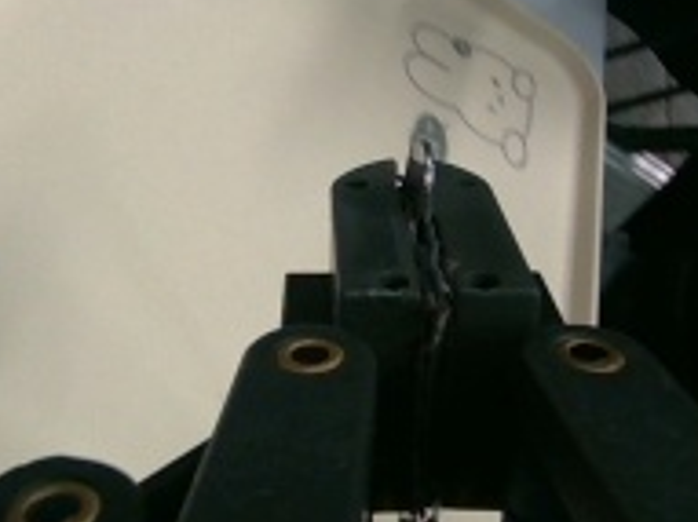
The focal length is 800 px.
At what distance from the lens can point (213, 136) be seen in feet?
0.937

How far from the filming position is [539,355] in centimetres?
7.5

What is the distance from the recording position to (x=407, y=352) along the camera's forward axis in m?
0.085

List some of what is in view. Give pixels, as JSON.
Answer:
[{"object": "thin handle", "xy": [425, 155]}]

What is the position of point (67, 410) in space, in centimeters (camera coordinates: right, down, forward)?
(-7.7, 4.1, 21.8)

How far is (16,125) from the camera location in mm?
248

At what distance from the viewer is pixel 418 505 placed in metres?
0.089

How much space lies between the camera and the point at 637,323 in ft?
1.364

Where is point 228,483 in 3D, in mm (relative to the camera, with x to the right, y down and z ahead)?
(-9, 16, 59)

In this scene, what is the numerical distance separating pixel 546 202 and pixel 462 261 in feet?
0.938

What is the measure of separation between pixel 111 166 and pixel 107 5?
71mm

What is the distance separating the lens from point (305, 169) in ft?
0.985

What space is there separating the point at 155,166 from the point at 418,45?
15.7cm

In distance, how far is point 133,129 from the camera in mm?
270

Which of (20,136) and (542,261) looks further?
(542,261)

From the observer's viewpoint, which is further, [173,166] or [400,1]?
[400,1]

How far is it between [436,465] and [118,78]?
0.226 metres

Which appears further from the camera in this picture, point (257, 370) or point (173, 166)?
point (173, 166)
